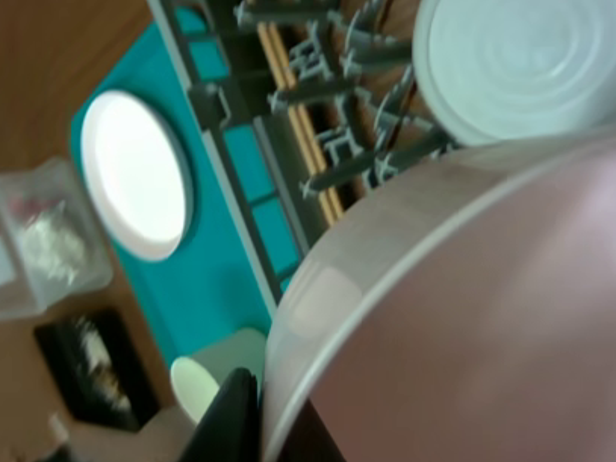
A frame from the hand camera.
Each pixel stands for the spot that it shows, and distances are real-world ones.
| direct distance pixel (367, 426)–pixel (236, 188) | 21 cm |
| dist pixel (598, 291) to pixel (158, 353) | 61 cm |
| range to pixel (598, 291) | 11 cm |
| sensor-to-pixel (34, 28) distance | 57 cm |
